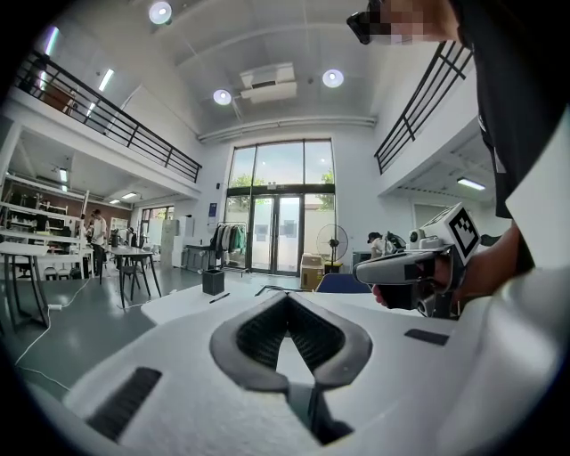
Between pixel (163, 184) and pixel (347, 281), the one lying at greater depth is pixel (163, 184).
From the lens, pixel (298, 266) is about 12.6 feet away.
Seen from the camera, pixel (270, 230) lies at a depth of 13.4 feet.
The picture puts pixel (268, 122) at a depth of 12.2 feet.
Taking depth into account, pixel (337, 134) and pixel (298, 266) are 14.7 feet apart.
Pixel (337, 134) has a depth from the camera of 12.4 feet.
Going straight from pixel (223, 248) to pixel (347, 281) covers 11.2 feet.
